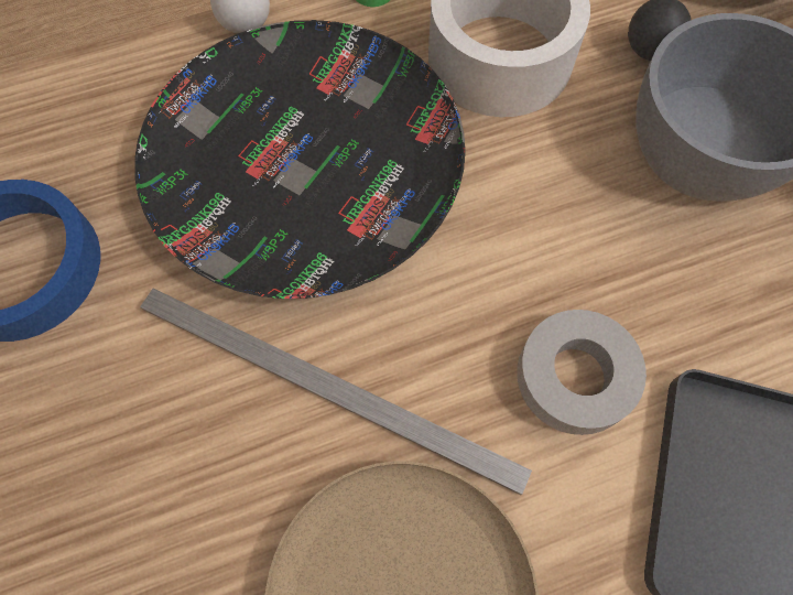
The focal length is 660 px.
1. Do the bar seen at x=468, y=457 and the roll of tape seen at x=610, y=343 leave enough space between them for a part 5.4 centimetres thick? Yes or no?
no
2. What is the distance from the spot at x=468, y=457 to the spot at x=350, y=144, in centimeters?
around 21.2 centimetres
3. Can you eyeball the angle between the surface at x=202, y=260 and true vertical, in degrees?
around 60°
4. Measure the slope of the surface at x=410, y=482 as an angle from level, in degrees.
around 29°
